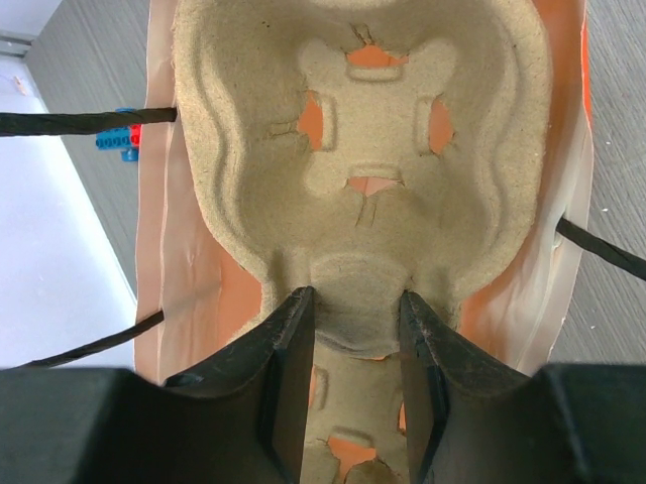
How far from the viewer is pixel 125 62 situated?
553 mm

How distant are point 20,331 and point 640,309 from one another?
654 millimetres

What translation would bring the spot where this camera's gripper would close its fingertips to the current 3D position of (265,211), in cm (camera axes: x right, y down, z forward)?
(-3.0, -2.9, 0.2)

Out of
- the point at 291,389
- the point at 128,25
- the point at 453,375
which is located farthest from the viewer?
the point at 128,25

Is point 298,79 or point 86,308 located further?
point 86,308

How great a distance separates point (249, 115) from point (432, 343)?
0.089m

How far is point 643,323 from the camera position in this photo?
0.311 m

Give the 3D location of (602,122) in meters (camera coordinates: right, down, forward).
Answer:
(0.205, -0.088, 0.302)

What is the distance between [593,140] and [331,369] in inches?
10.68

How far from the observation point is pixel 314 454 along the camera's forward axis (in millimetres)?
184

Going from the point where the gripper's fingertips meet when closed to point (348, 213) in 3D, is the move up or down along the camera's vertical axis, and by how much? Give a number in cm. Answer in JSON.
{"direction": "up", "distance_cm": 2.9}

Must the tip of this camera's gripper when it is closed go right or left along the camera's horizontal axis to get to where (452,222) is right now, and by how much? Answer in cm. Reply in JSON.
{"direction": "right", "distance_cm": 3.3}

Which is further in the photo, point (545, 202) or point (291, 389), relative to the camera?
point (545, 202)

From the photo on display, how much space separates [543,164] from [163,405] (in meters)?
0.115

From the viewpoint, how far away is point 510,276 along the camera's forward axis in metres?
0.138

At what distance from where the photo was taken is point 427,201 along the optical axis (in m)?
0.158

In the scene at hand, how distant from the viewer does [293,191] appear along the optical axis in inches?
6.35

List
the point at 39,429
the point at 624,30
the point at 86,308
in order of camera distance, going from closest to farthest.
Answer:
the point at 39,429 < the point at 624,30 < the point at 86,308

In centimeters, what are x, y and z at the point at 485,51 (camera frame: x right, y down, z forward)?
(4.6, -5.4, 12.0)

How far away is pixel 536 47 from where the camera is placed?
0.352 feet

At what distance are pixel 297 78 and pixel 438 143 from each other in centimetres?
5.5

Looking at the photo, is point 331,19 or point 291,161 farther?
point 291,161

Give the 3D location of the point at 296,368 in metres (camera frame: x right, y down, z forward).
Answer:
(-0.007, 0.032, 0.112)

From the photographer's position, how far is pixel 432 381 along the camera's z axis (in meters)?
0.080

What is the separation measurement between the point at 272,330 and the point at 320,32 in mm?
96

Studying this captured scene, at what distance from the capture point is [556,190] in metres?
0.124

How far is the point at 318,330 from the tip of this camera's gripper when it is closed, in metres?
0.017
